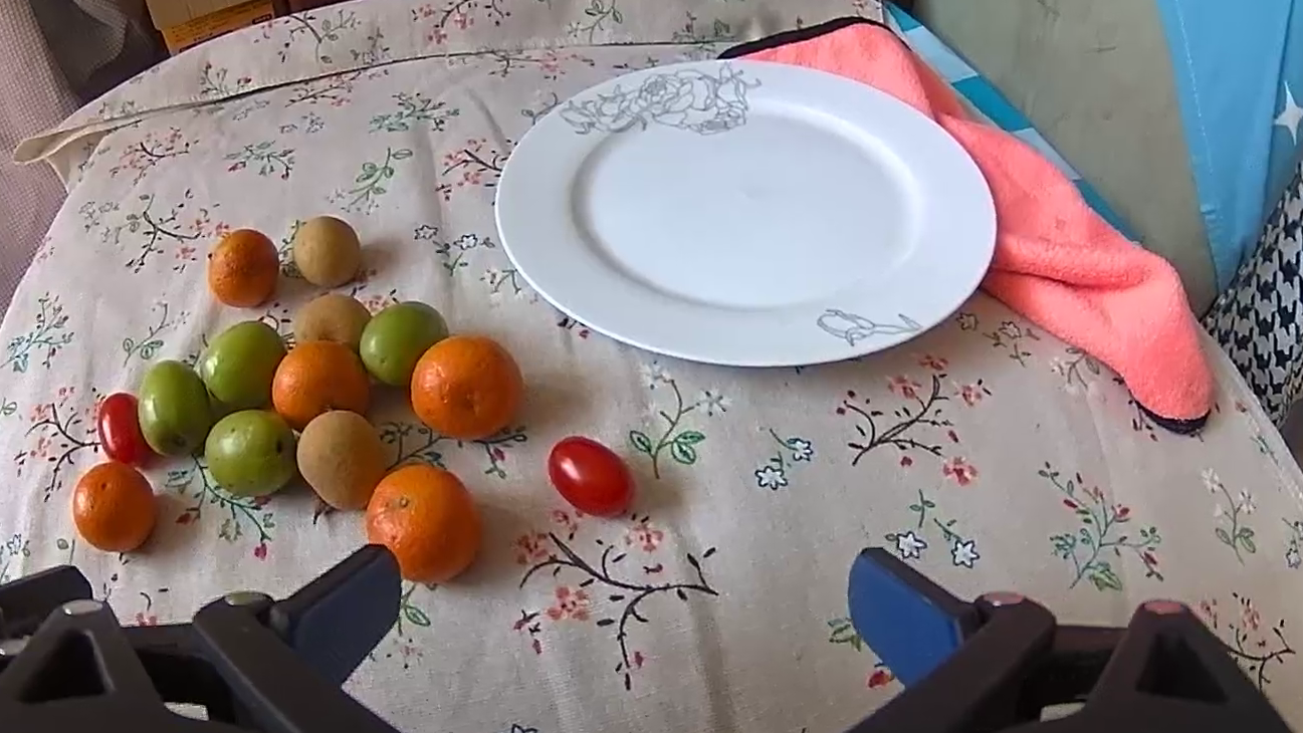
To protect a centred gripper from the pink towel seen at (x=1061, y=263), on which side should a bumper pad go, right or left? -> Right.
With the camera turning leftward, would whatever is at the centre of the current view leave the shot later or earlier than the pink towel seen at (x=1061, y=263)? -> Later.
